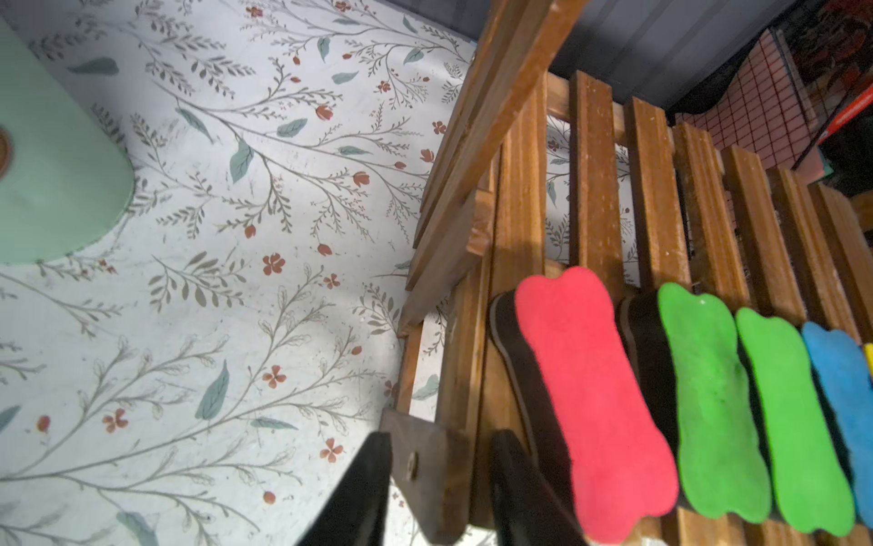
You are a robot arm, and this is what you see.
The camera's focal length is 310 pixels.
Please check if the fingers are aligned to the red end eraser seen at 595,392 within 3 cm. Return a boolean.
false
What's the depth of the red end eraser seen at 595,392 in this frame?
It's about 9.2 cm away.
